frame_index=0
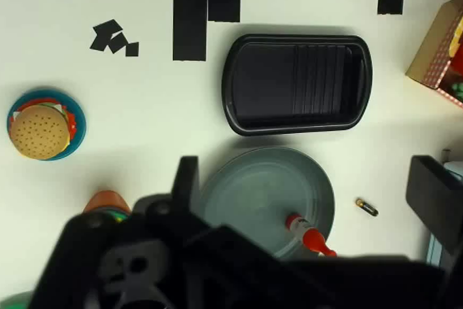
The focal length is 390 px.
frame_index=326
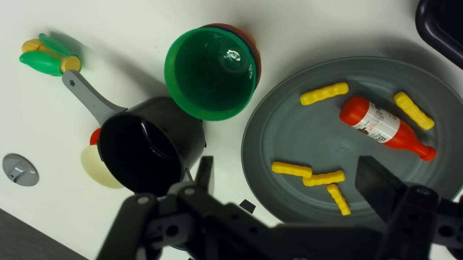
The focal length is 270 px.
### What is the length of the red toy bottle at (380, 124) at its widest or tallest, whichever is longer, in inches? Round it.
4 inches

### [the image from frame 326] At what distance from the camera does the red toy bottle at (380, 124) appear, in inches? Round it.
11 inches

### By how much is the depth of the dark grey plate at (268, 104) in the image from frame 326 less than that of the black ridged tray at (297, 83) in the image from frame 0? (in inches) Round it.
12 inches

